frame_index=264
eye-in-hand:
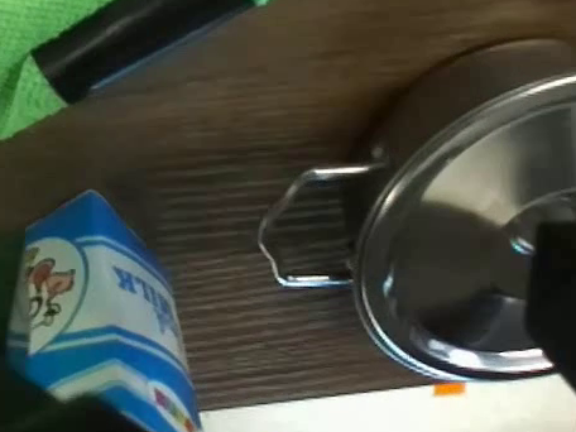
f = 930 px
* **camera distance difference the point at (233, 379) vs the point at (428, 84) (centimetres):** 6.3
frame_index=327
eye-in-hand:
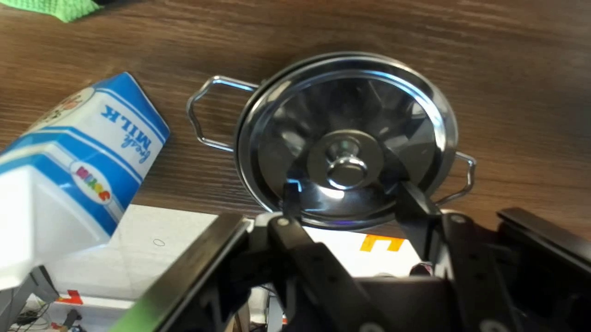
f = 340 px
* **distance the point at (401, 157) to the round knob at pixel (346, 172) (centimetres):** 3.0
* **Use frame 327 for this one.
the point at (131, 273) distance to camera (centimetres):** 131.5
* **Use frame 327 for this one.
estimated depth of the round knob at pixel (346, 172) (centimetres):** 17.3
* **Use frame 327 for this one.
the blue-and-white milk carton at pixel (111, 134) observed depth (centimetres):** 14.4
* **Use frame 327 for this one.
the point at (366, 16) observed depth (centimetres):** 15.9
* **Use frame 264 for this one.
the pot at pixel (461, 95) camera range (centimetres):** 24.0
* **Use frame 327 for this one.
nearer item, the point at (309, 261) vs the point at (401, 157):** point at (309, 261)
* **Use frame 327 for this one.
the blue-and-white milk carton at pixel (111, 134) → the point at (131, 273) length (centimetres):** 136.7
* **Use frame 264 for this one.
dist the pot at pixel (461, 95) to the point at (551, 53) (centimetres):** 2.9
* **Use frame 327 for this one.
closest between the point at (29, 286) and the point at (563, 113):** point at (563, 113)
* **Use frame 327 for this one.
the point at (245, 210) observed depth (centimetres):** 24.0
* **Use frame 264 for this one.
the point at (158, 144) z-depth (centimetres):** 25.1
